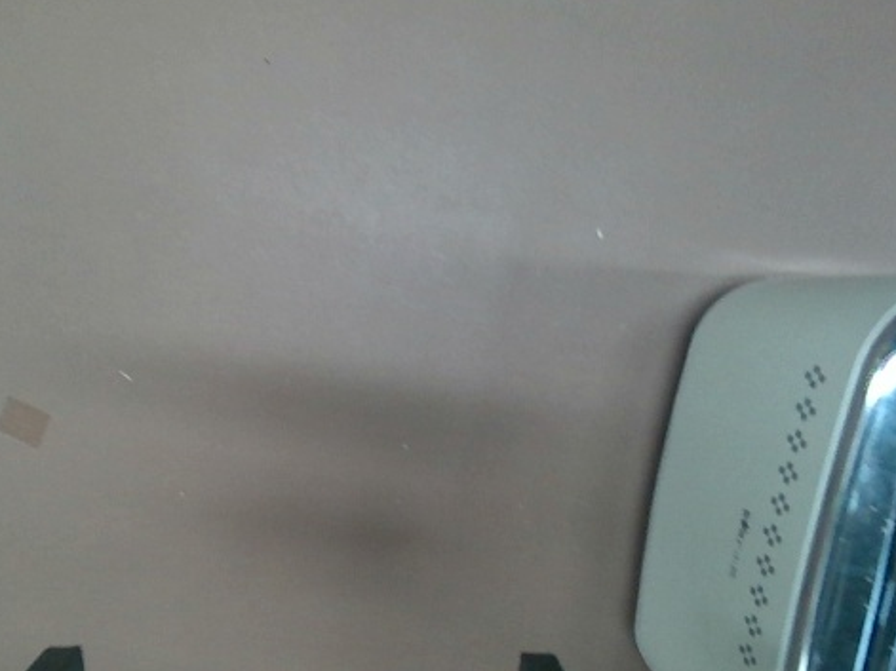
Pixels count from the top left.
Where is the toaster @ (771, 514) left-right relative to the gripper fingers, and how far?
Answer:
right 18.4 cm
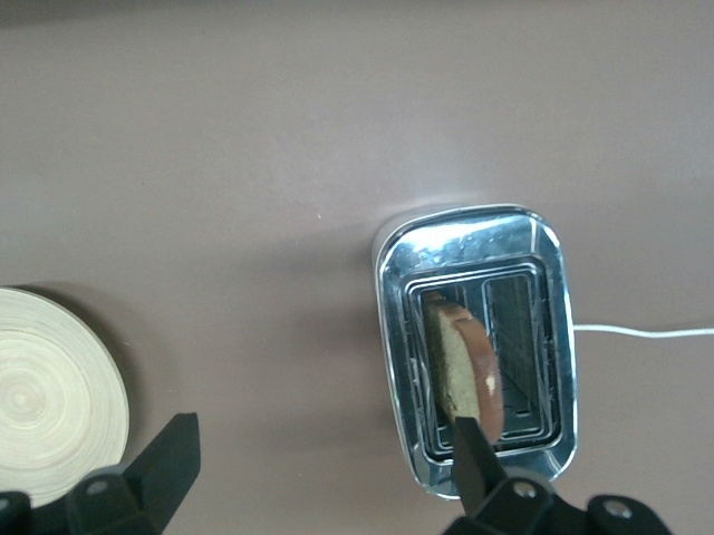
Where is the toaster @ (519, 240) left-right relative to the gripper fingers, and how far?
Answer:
right 13.8 cm
